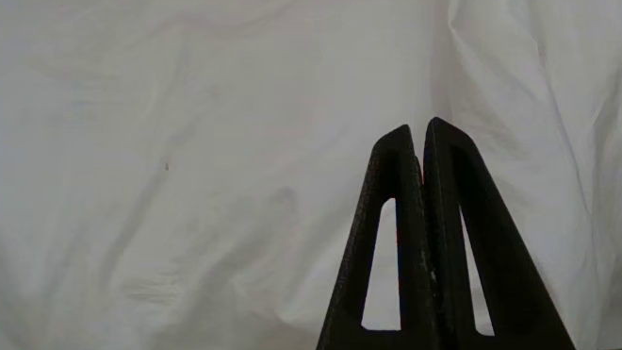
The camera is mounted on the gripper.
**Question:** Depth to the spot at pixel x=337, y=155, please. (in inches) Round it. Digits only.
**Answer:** 12

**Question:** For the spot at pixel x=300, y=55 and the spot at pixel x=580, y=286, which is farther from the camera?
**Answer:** spot at pixel x=300, y=55

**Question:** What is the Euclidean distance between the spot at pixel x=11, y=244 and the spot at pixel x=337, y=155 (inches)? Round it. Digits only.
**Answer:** 8

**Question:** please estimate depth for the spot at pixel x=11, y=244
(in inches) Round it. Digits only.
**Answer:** 14

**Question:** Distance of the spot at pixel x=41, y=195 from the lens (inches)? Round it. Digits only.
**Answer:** 14

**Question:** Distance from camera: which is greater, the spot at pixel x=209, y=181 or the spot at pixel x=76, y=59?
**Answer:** spot at pixel x=76, y=59

